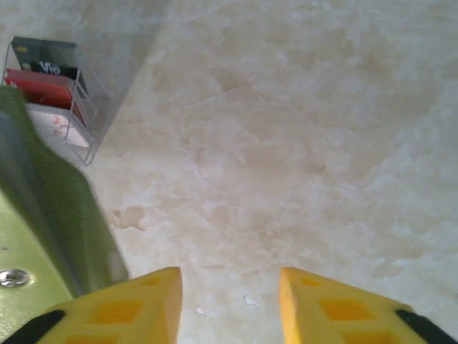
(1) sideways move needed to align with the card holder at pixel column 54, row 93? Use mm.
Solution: left: 193 mm
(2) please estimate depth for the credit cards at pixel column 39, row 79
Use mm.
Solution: 305 mm
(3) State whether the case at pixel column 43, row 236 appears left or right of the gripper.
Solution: left
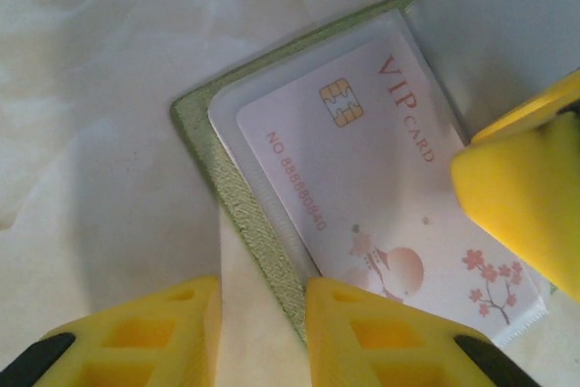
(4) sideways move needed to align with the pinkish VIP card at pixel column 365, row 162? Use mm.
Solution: right: 26 mm
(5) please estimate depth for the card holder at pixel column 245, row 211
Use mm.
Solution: 97 mm
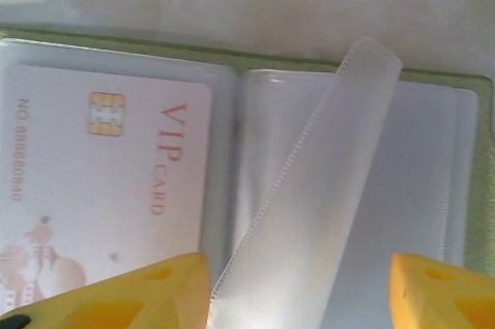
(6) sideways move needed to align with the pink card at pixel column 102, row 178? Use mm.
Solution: left: 53 mm
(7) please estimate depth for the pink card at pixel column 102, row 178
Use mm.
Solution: 109 mm
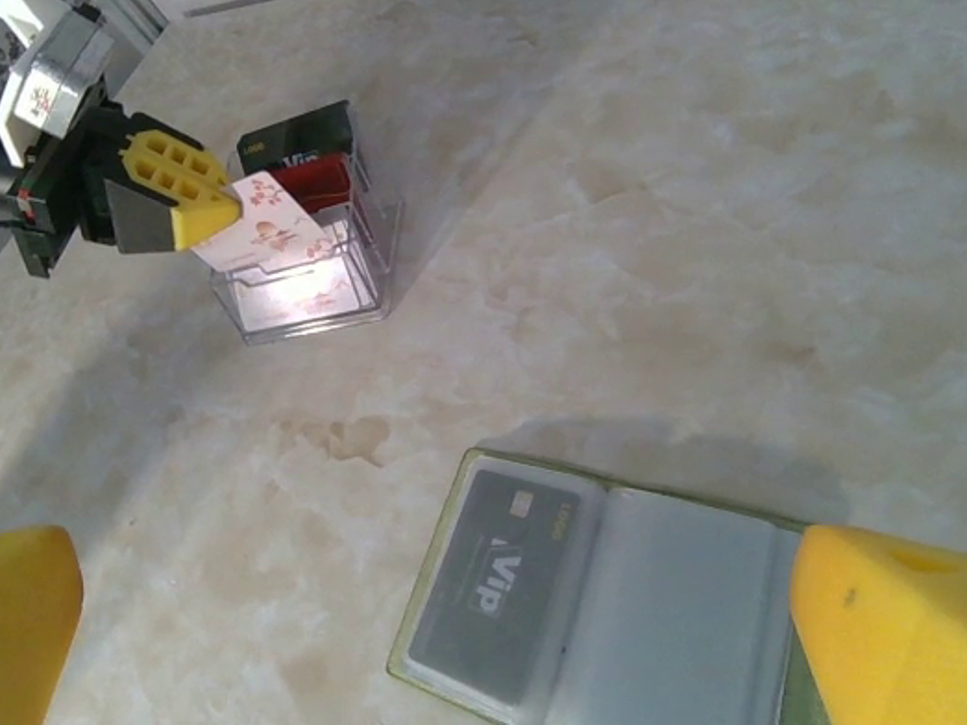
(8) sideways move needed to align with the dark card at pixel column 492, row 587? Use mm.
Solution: right: 25 mm
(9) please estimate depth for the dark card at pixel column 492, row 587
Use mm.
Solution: 303 mm
